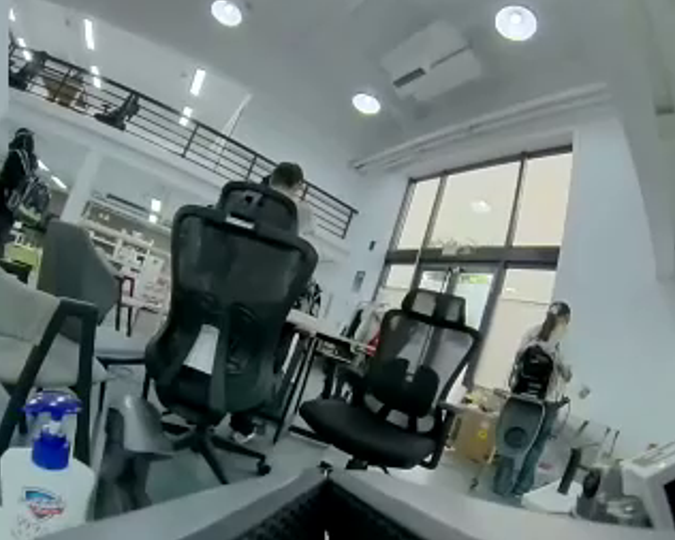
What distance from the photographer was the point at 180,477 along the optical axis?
3.314 feet

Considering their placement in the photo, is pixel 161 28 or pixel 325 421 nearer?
pixel 325 421

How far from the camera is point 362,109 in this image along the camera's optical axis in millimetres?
5275

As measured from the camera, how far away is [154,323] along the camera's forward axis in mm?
2657

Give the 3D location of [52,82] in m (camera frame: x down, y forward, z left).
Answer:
(-3.217, 3.838, 4.520)

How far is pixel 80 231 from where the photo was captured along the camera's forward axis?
0.847 m

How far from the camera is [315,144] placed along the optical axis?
246.86 inches

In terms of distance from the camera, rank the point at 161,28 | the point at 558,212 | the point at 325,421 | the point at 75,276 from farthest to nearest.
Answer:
the point at 161,28 > the point at 558,212 > the point at 325,421 > the point at 75,276

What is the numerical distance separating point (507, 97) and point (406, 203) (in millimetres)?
2535

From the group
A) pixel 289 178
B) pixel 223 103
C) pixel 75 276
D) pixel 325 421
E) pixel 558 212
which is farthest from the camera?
pixel 223 103

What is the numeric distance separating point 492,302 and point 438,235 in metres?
1.565

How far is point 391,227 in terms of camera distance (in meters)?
5.926

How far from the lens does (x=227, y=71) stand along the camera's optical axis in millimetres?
5147

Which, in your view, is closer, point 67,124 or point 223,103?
point 67,124

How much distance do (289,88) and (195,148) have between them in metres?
2.087

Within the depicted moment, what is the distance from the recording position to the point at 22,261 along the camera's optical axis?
3.529m

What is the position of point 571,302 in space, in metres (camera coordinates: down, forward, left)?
(0.285, 3.016, -2.468)

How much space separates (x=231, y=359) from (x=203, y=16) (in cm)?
599.9

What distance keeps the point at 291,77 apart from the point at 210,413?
6230mm

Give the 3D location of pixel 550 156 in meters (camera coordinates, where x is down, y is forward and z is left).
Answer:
(-1.669, 4.150, -3.027)

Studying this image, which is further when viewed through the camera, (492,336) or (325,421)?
(492,336)

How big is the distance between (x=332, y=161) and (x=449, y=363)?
5.671 metres

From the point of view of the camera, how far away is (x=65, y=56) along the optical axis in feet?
14.517
